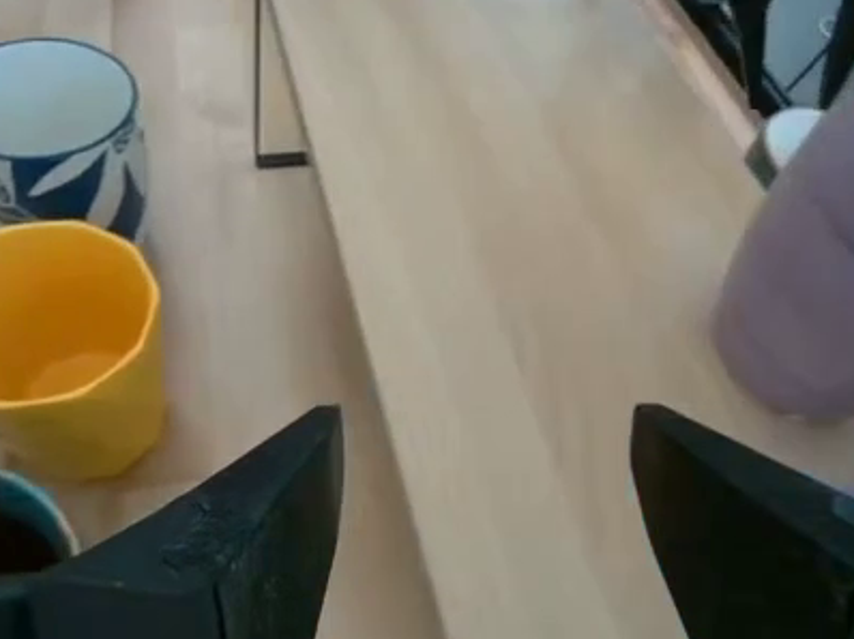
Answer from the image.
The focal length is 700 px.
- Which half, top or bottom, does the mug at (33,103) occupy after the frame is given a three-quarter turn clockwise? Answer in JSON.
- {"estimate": "bottom"}
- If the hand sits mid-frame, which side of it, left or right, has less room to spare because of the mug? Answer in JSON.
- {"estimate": "left"}
